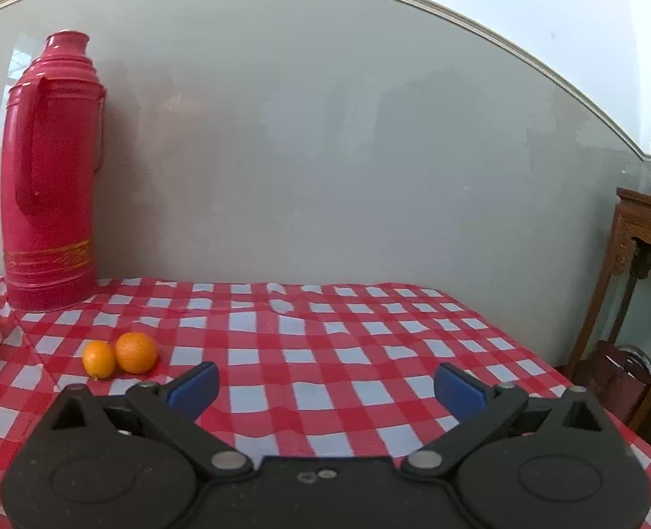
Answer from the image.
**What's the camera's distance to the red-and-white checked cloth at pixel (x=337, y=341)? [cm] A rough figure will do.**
37 cm

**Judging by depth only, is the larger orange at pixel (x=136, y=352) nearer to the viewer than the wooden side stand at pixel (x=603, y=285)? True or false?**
true

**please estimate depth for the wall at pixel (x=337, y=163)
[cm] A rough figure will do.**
51 cm

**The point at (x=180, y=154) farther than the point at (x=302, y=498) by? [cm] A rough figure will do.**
40 cm

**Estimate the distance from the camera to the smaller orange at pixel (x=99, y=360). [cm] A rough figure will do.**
22 cm

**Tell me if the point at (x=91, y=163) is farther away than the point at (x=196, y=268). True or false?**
false

